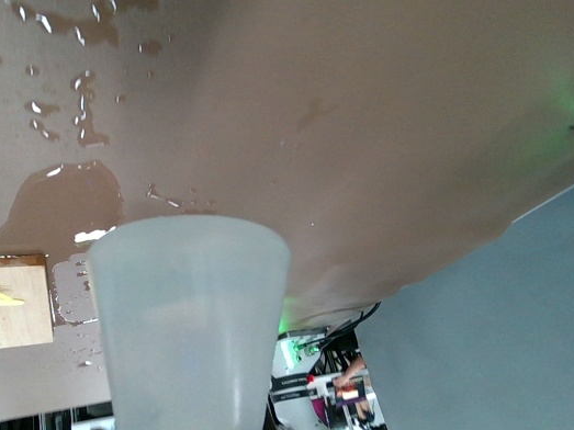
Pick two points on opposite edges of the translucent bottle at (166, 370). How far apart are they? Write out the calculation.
True span ~ 5.2 cm
Edge pixels: (107, 370), (270, 370)
Apparent span = 270 - 107 = 163 px
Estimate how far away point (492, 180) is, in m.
0.600
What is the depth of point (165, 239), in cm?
12.5
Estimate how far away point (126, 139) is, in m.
0.364
